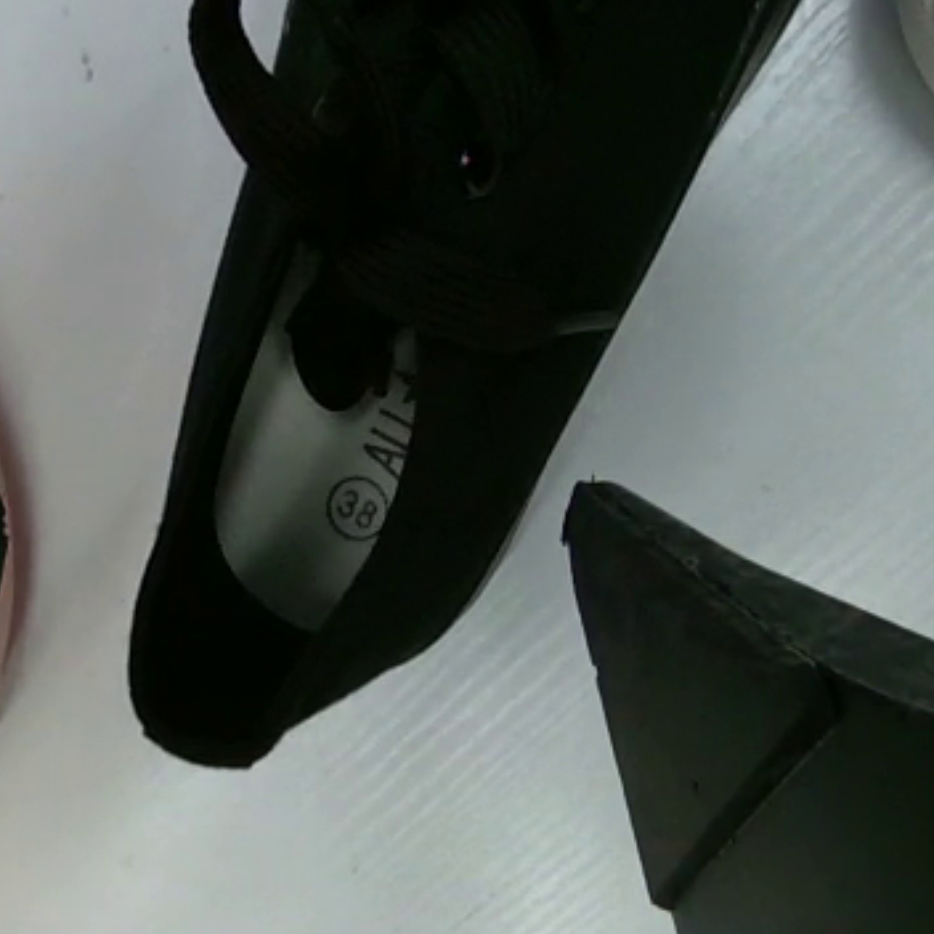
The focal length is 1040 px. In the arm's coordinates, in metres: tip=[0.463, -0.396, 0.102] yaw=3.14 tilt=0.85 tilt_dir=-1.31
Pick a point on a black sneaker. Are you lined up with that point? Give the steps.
Black sneaker: at (502, 131)
Where the gripper would land, going straight down: (398, 433)
Error right in the picture ~ 0.033 m
Error up in the picture ~ 0.049 m
Picture right, in the arm's axes = (cos(yaw), sin(yaw)) = (cos(3.14), sin(3.14)) = (-1.000, 0.002)
Picture up, in the arm's axes = (-sin(yaw), cos(yaw)) = (-0.002, -1.000)
Move = error right * picture right + error up * picture up = 0.033 * (-1.000, 0.002) + 0.049 * (-0.002, -1.000) = (-0.033, -0.049) m
Target = tip + move = (0.463, -0.396) + (-0.033, -0.049) = (0.430, -0.445) m
Distance to move = sqrt((-0.033)**2 + (-0.049)**2) = 0.059 m
Lined up (within 0.02 m)? 0.059 >= 0.02, so no
